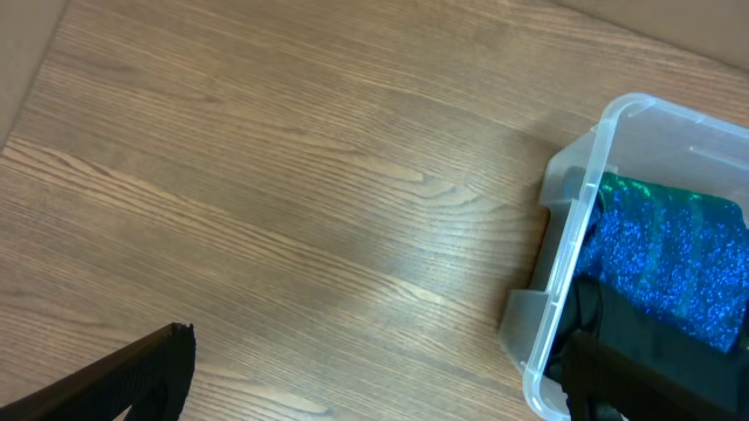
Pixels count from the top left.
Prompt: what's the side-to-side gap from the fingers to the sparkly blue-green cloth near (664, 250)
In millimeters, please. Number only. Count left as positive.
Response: -288

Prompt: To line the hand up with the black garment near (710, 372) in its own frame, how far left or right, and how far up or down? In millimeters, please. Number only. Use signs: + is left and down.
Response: [-312, 217]

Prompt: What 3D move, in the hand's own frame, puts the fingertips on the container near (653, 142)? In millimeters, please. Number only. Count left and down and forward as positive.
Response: [-264, 26, 282]

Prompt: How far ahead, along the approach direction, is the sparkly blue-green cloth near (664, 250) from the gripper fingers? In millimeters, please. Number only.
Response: 252

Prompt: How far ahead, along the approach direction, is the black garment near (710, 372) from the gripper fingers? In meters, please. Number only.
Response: 0.180

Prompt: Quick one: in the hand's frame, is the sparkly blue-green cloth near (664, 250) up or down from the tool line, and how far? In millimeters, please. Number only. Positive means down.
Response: 129

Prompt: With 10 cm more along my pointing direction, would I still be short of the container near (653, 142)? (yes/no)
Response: Yes

